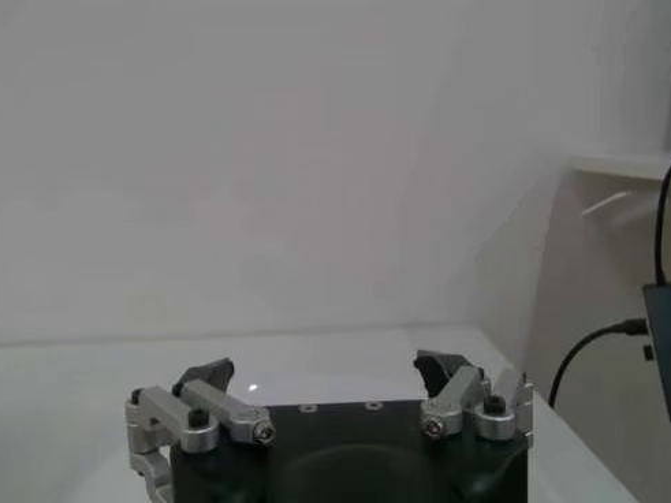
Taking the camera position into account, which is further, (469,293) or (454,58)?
(469,293)

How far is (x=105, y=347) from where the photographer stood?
0.58m

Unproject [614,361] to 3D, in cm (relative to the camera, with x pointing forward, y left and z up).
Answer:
(54.6, -32.5, -12.9)

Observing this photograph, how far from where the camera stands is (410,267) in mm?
606

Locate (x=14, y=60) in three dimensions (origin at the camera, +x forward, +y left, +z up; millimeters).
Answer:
(492, 371, 220)

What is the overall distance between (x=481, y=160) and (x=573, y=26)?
0.574ft

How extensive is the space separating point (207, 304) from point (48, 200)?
238 millimetres

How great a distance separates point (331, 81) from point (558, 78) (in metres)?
0.27

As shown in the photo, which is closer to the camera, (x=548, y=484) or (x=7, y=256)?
(x=548, y=484)

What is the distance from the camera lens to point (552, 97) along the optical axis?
21.96 inches

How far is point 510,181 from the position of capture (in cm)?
58.5

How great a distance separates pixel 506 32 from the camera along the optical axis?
20.97 inches

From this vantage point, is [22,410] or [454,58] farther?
[454,58]

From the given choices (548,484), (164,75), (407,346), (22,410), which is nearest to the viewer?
(548,484)

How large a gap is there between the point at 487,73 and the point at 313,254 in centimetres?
30.0

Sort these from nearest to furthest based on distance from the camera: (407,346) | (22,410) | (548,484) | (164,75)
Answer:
(548,484), (22,410), (164,75), (407,346)

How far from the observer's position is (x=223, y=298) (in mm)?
594

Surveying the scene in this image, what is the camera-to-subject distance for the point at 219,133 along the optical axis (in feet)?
1.76

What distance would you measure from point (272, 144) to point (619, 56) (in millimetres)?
419

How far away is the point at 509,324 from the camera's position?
64.3cm

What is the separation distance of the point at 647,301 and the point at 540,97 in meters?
0.27

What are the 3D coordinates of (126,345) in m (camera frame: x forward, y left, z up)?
(0.588, 0.285, -0.127)

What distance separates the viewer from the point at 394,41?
0.52m
